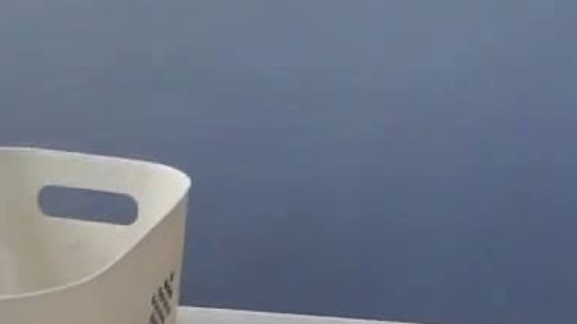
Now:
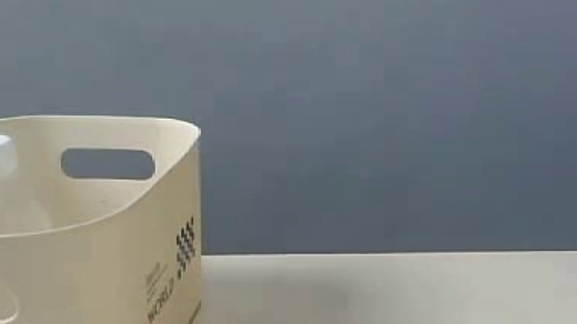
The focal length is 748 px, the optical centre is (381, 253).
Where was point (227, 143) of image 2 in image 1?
[216, 186]
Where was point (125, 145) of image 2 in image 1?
[108, 187]
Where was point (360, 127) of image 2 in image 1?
[354, 182]
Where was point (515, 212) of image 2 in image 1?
[504, 283]
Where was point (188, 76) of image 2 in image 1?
[182, 115]
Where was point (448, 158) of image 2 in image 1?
[441, 223]
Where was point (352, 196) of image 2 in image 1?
[339, 252]
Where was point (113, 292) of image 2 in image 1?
out of view
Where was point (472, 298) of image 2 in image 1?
out of view
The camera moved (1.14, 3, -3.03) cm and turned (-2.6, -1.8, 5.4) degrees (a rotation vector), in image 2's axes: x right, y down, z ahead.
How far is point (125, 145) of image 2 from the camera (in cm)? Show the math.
Same point in image 1: (108, 187)
Lens distortion: small
With the camera's turn undone = (108, 187) rotated by (2.6, 1.8, -5.4) degrees = (127, 178)
Shift in y = 178 - 145 = 33 px
Pixels from centre = 178 - 253 = -75 px
Depth = (focal length * move down - pixels from centre * move ahead) / shift = (748 * 3 - (-75) * (-3.03)) / 33 = (2244 - 227.25) / 33 = 2016.75 / 33 = 61.1 cm
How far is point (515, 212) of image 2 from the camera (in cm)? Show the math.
Same point in image 1: (504, 283)
Lens distortion: small
With the camera's turn undone = (504, 283) rotated by (2.6, 1.8, -5.4) degrees = (529, 236)
Shift in y = 236 - 212 = 24 px
Pixels from centre = 236 - 253 = -17 px
Depth = (focal length * move down - pixels from centre * move ahead) / shift = (748 * 3 - (-17) * (-3.03)) / 24 = (2244 - 51.51) / 24 = 2192.49 / 24 = 91.4 cm
